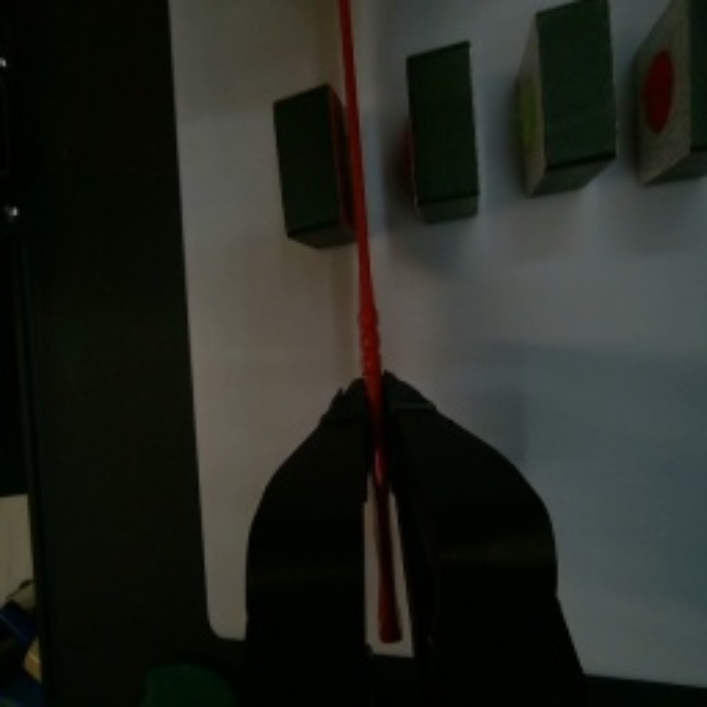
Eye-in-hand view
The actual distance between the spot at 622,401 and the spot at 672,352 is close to 2.0cm.
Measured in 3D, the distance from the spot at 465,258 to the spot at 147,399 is 14.6cm.
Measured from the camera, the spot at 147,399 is 19.6cm away.
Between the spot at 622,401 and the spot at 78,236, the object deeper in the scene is the spot at 78,236.
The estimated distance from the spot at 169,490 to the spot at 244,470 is 3.9cm.
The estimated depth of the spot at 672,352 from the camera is 14.9cm.
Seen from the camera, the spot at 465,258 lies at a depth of 16.0cm.
